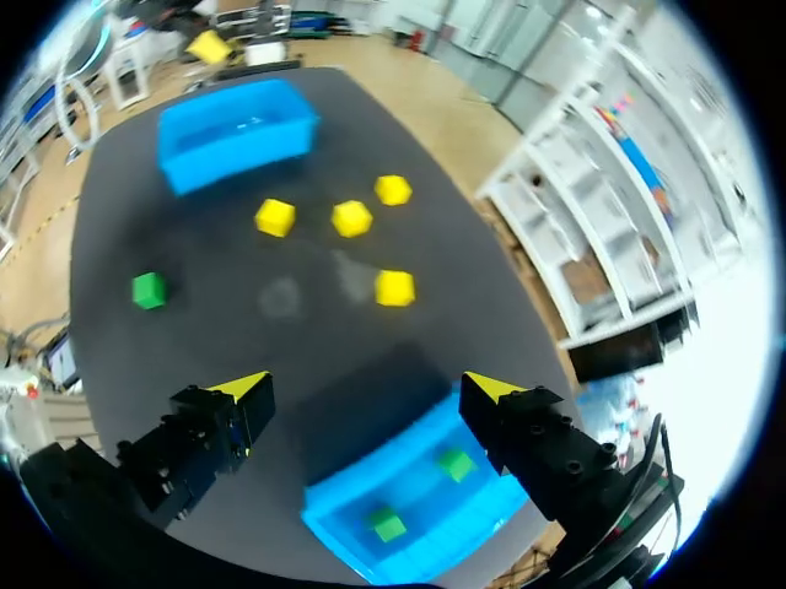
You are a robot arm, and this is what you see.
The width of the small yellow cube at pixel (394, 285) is 1.7 inches.
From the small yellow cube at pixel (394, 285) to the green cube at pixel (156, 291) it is 10.9 inches.
